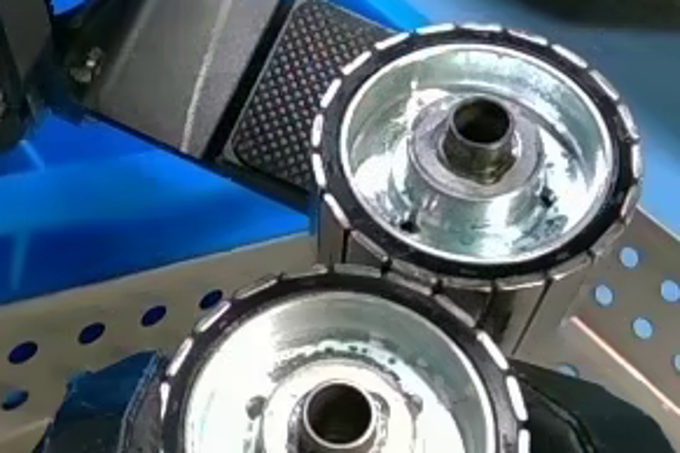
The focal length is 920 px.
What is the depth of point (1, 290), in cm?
19.0
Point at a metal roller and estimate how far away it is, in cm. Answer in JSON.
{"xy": [477, 155], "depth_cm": 8.9}
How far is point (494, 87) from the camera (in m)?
0.10
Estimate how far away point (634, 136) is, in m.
0.09
